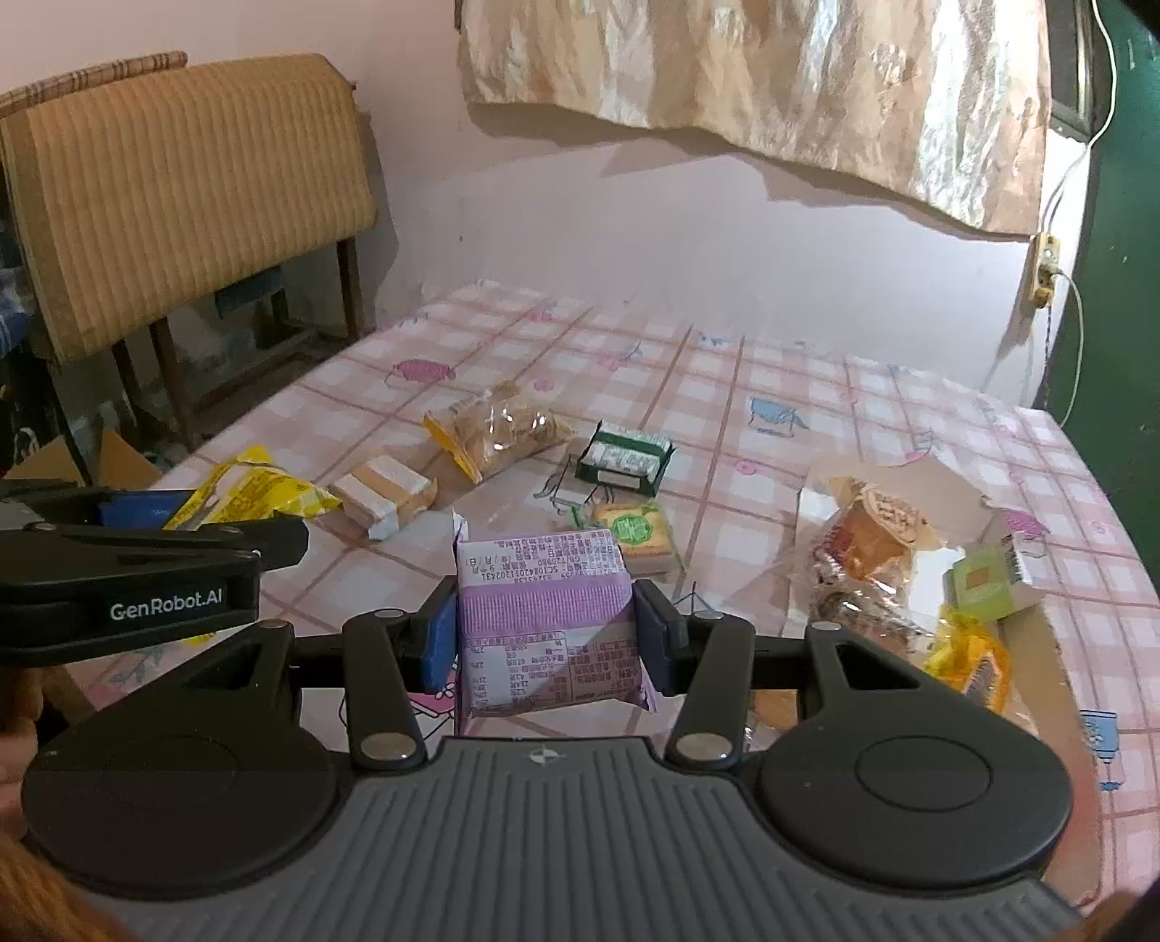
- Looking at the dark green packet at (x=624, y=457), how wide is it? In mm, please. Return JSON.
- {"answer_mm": 58}
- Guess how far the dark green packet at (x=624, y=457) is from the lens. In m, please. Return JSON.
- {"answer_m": 0.355}
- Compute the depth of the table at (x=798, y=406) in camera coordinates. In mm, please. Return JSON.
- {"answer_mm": 468}
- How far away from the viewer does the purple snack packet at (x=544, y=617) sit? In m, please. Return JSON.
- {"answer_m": 0.117}
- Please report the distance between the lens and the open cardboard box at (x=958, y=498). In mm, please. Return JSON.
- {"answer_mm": 303}
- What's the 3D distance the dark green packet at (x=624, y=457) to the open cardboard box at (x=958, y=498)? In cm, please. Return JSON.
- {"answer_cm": 25.3}
